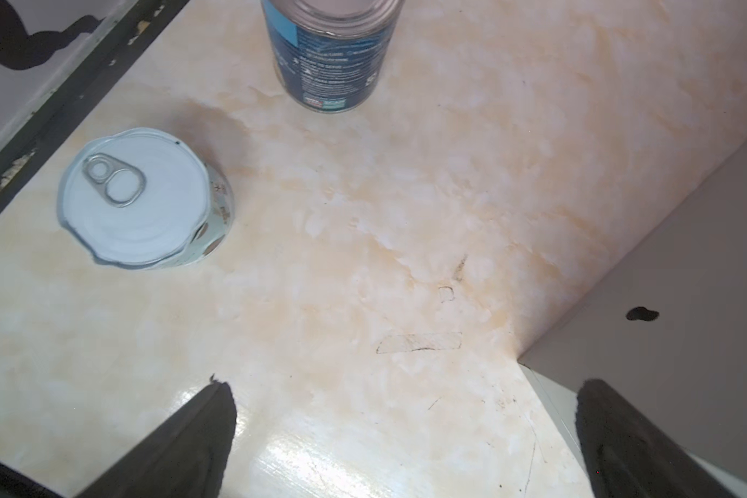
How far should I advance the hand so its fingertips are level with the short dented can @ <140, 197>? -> Along the tool axis, the short dented can @ <140, 197> sits beyond the tool tip by 0.121 m.
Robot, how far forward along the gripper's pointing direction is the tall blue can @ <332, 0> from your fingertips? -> Ignoring sideways offset, the tall blue can @ <332, 0> is ahead of the fingertips along the tool axis by 0.157 m.
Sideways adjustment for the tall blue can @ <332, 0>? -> To line the gripper up with the tall blue can @ <332, 0>, it needs to move 0.035 m left.
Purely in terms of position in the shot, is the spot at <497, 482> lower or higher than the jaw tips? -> The spot at <497, 482> is lower in the shot.
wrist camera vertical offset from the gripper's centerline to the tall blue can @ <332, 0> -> In the wrist view, the vertical jog that puts the tool tip in line with the tall blue can @ <332, 0> is 0.088 m up.
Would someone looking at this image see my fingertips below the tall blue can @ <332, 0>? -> Yes.
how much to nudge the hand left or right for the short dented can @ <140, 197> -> Compared with the fingertips, the short dented can @ <140, 197> sits off to the side by 0.144 m left.
